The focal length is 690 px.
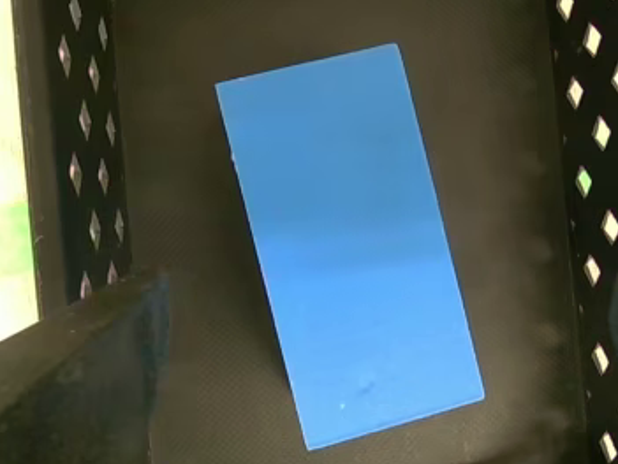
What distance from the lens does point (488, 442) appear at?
0.197 meters

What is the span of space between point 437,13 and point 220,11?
0.060m

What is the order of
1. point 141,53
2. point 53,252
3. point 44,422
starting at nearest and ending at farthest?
point 44,422
point 53,252
point 141,53

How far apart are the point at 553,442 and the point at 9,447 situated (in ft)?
0.556

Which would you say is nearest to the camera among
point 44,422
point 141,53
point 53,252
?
point 44,422

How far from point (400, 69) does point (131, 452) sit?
9.3 centimetres

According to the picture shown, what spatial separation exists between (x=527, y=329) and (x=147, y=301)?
13.2 cm

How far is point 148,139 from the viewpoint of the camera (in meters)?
0.184

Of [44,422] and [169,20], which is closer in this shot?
[44,422]

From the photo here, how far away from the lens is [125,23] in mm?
182

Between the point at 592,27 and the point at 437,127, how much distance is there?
48mm

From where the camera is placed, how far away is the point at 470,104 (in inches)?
7.54

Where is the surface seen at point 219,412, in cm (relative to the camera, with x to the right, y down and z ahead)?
(-2.4, 4.8, 18.9)

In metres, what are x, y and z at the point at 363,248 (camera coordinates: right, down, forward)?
(0.012, 0.003, 0.146)

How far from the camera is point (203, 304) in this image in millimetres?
187

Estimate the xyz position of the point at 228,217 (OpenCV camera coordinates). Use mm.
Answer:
(-22, -4, 187)

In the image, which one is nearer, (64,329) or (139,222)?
(64,329)

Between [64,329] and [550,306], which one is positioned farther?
[550,306]

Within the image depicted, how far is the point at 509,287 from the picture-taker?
195 millimetres

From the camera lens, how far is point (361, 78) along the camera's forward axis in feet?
0.473

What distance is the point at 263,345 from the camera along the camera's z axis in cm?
18.9

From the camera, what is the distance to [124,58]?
18.2 cm

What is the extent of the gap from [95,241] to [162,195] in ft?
0.110
